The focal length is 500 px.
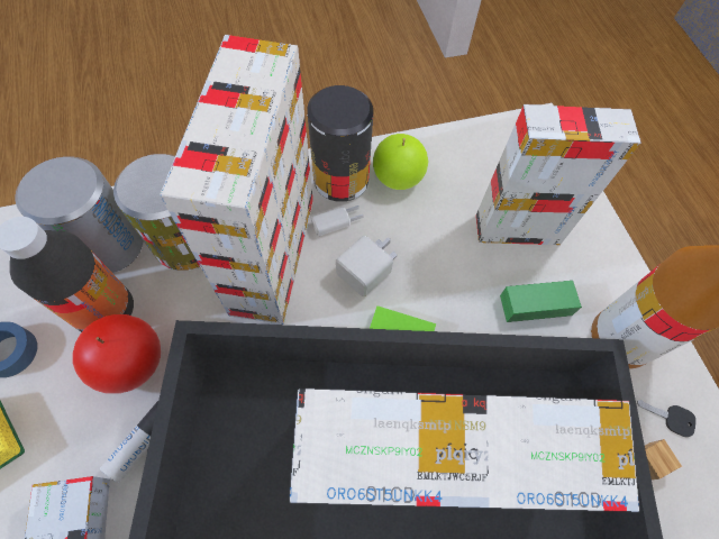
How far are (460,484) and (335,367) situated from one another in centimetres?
21.7

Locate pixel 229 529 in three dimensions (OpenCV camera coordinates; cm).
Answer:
(-11.1, 22.4, 43.8)

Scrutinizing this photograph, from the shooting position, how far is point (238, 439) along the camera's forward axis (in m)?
0.471

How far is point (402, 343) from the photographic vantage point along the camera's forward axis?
0.442 meters

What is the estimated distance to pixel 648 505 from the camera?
38.6 cm

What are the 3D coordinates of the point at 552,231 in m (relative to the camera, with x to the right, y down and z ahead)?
(0.214, -0.042, 0.549)

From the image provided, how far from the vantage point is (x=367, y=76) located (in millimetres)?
1878

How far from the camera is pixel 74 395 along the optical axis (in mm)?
489

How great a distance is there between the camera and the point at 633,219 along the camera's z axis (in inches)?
64.15

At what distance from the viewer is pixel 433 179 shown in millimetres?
613

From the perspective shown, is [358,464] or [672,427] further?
[672,427]

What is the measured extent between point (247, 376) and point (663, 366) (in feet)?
1.406

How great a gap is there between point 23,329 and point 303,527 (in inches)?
12.81

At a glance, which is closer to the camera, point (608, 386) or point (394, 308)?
point (608, 386)

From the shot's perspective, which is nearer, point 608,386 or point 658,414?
point 608,386

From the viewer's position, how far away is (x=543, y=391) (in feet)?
1.630

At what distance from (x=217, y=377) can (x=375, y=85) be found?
5.203ft
